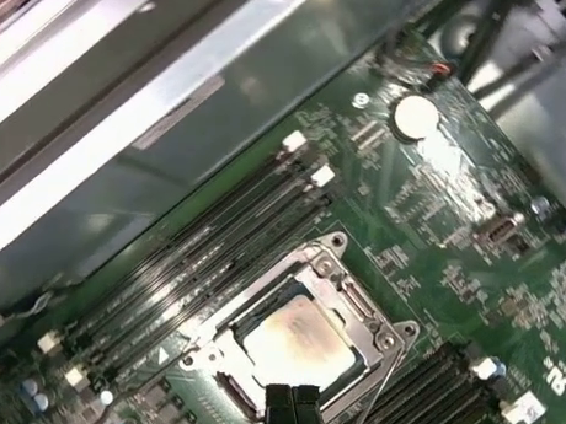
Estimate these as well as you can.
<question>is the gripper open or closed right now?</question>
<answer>looks closed</answer>
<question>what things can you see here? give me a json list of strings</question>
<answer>["green circuit board", "processor in a metal socket frame", "memory slots", "round coin cell battery", "grey metal case", "cables", "black gripper tips"]</answer>
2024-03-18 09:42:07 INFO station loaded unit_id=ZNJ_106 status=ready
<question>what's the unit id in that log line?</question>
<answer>the unit id is ZNJ_106.</answer>
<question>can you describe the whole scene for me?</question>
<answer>it's a close look down into an open computer or server case, with a green circuit board set at an angle. a shiny processor sits in a metal frame near the bottom, with dark memory slots on either side of it. grey metal panels run across the upper left, and there are some cables and a round battery toward the upper right.</answer>
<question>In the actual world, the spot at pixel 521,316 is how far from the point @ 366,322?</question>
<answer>Estimated: 7.6 cm.</answer>
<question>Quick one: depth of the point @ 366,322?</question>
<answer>Maybe 23.7 cm.</answer>
